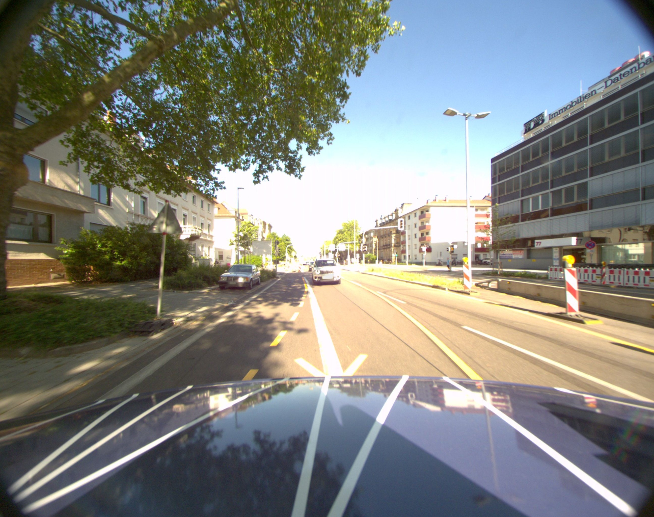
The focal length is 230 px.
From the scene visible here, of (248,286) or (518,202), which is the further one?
(518,202)

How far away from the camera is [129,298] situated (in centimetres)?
977

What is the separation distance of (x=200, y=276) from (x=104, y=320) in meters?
10.8

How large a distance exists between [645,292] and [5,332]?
23612 millimetres

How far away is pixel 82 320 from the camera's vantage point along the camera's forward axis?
4294 mm

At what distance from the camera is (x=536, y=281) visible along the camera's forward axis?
17.2 meters

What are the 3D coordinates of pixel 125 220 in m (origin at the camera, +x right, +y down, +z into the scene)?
(-17.08, -3.43, 19.29)

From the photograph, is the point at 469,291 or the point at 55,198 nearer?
the point at 469,291

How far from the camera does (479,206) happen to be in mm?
55613

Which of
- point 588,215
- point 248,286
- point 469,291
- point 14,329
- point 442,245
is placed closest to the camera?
point 14,329

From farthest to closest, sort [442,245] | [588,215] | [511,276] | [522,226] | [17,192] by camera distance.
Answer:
[442,245], [522,226], [588,215], [511,276], [17,192]

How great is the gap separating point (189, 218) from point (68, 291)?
21.4m

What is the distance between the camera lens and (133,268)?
13906mm

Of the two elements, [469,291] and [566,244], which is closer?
[469,291]

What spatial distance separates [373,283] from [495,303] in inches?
320

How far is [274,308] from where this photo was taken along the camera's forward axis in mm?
8232

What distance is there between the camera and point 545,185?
27.6m

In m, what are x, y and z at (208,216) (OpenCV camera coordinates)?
(-18.93, -7.01, 36.15)

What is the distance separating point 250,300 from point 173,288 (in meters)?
5.12

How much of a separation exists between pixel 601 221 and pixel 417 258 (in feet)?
123

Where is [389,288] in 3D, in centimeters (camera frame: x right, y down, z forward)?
(343, 152, 1282)

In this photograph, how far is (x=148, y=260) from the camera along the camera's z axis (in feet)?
49.4

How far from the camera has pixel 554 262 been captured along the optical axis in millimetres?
26965
